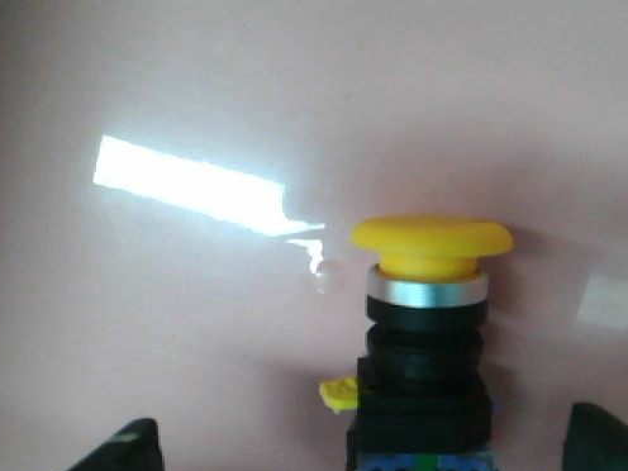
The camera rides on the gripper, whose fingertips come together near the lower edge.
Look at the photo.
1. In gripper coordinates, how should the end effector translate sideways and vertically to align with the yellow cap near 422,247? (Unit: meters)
Move the gripper 0.010m right and 0.032m up.
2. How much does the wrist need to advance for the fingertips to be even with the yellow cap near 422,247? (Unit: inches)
Roughly 1.2in.
